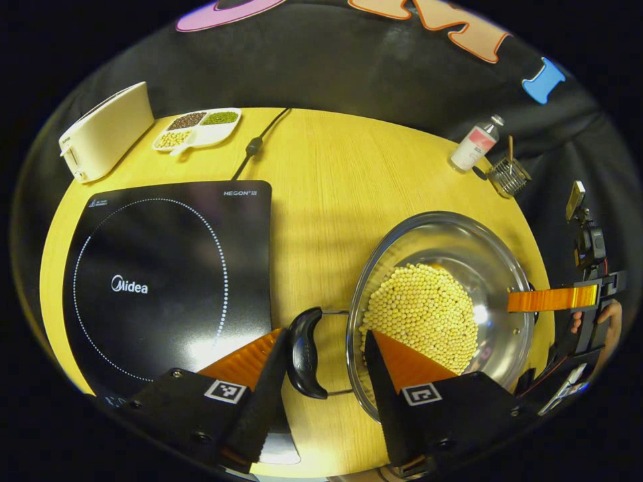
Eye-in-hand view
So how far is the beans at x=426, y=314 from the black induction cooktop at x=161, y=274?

0.252 metres

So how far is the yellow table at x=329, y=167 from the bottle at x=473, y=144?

0.304 metres

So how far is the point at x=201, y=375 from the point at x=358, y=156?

0.358 metres

